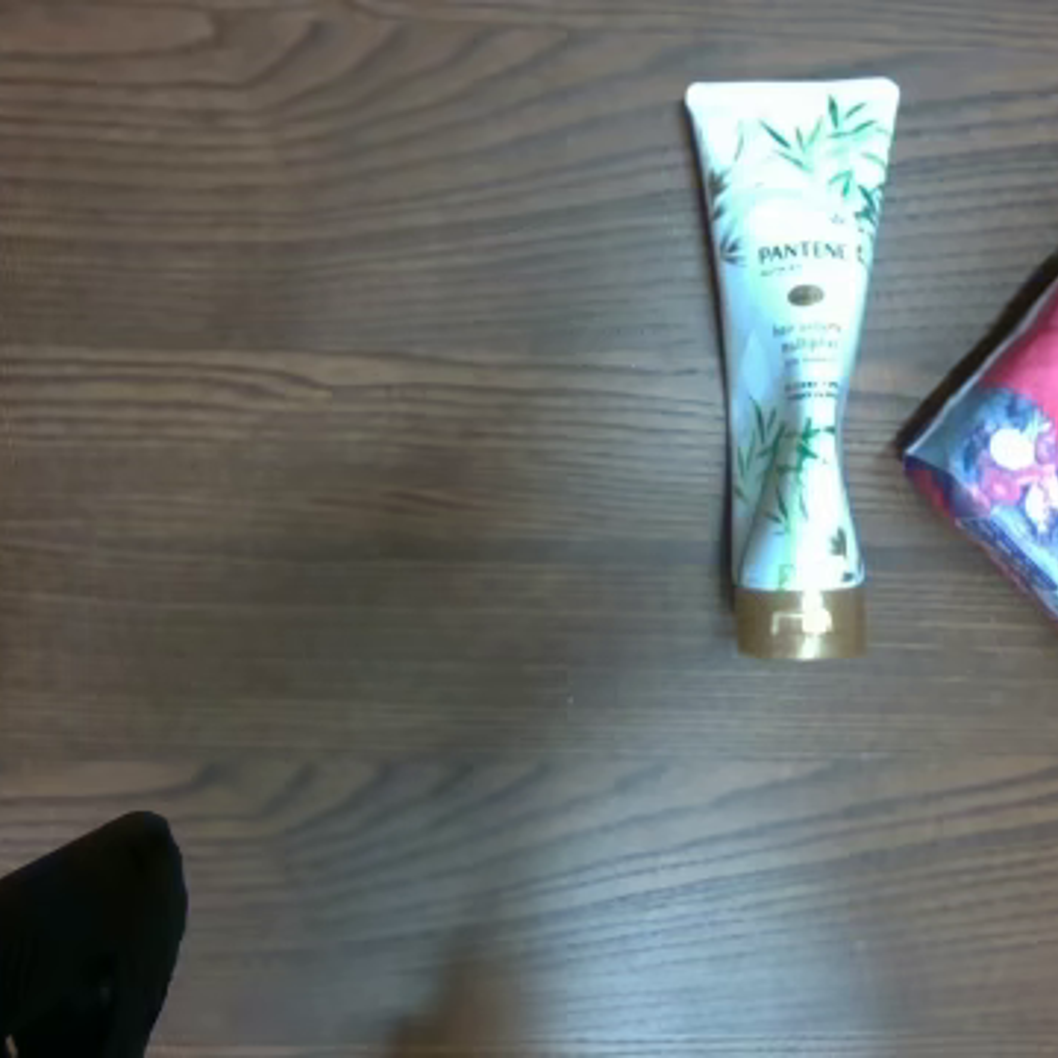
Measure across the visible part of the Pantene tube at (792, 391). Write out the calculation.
Physical span: about 20.9 cm
Opposite edges: (792, 83), (792, 656)
Span in the image = 656 - 83 = 573 px
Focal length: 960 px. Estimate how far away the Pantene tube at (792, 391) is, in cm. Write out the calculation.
Depth = focal length * physical span / span in the image = 960 * 20.9 / 573 = 35.0 cm
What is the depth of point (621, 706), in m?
0.39
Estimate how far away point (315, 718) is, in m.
0.38
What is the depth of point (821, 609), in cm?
33.8
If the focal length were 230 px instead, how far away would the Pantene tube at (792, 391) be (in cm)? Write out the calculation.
Depth = focal length * physical span / span in the image = 230 * 20.9 / 573 = 8.4 cm
